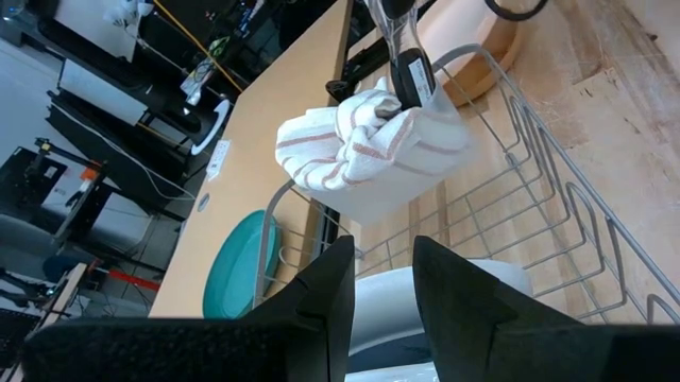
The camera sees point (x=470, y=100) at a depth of 0.459 meters.
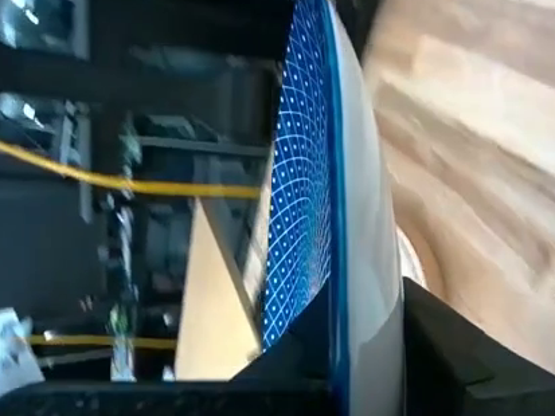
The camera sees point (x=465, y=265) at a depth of 0.362 meters.
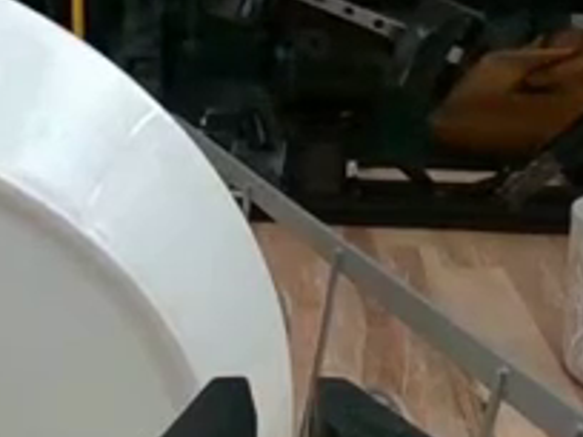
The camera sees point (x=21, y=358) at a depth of 0.118 meters.
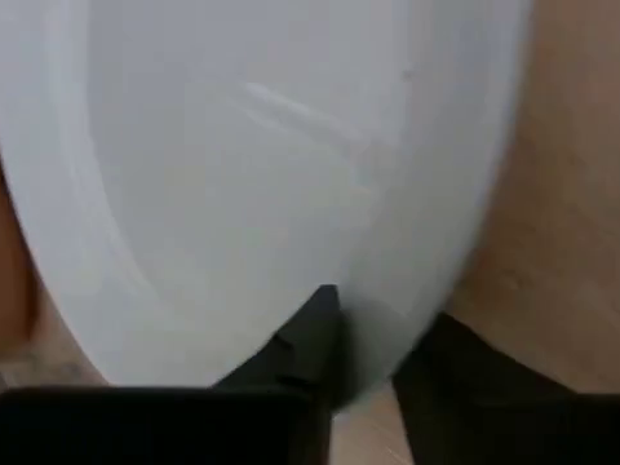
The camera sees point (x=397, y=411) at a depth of 0.116 meters.
